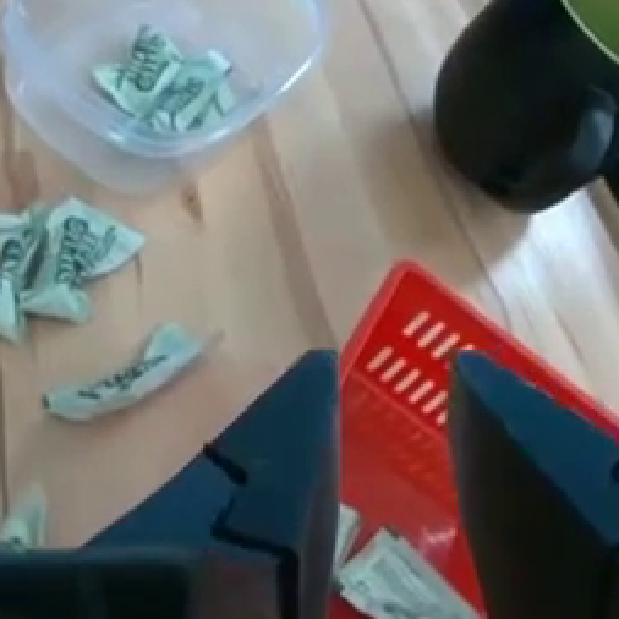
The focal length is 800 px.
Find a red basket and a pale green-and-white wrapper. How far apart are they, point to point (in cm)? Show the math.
Red basket: at (424, 324), depth ~ 29.5 cm
Pale green-and-white wrapper: at (86, 400), depth ~ 25.2 cm
Offset across the image ~ 11.3 cm
Depth offset = 29.5 - 25.2 = 4.3 cm
Straight-line distance = sqrt(offset across the image**2 + depth offset**2) = sqrt(11.3**2 + 4.3**2) = 12.1 cm
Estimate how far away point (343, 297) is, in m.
0.341
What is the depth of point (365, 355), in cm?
30.8
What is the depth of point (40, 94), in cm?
29.4
